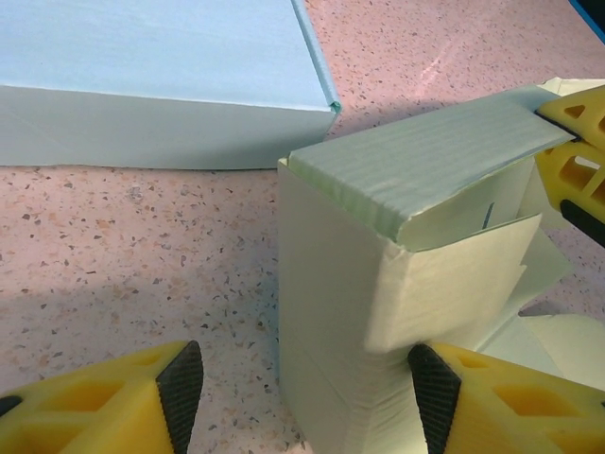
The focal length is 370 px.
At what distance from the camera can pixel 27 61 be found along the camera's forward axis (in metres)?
0.12

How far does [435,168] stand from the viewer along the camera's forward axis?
0.09 m

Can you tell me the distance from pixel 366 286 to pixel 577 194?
3.84 inches

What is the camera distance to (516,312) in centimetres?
21.5

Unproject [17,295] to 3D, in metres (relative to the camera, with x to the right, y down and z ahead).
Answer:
(-0.101, 0.024, 0.129)

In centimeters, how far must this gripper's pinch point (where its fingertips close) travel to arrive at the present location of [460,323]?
4.5

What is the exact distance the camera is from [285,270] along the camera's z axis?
4.33 inches

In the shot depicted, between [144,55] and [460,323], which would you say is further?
[144,55]

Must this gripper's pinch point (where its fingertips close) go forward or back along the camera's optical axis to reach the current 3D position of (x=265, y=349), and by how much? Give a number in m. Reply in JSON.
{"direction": "forward", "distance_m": 0.060}

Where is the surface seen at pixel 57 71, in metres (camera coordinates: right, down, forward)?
(-0.086, -0.054, 0.127)

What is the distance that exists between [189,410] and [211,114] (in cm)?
11.2

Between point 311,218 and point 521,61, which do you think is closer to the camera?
point 311,218

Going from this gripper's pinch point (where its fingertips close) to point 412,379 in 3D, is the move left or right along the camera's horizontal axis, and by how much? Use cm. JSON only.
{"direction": "right", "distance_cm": 3.0}

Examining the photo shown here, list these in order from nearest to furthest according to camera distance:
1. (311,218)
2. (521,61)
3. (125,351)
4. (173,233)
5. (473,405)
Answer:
(473,405), (311,218), (125,351), (173,233), (521,61)

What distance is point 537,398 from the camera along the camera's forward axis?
0.222 feet

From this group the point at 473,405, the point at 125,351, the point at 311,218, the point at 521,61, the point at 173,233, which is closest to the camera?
the point at 473,405

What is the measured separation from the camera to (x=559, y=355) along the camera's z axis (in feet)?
0.69

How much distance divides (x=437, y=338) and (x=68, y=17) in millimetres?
172

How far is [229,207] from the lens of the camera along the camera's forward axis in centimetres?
17.7

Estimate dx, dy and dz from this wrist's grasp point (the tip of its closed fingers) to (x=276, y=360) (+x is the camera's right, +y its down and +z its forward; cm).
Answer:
(-1.2, 2.1, 5.9)

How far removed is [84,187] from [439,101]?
0.25 m

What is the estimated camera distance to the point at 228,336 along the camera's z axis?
0.15 meters

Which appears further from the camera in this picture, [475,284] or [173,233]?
[173,233]

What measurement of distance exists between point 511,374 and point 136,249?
0.450 feet

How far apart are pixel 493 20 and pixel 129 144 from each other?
43.1 centimetres

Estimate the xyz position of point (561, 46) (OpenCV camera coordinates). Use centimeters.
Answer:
(32.2, -22.3, 45.2)

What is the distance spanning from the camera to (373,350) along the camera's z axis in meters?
0.09
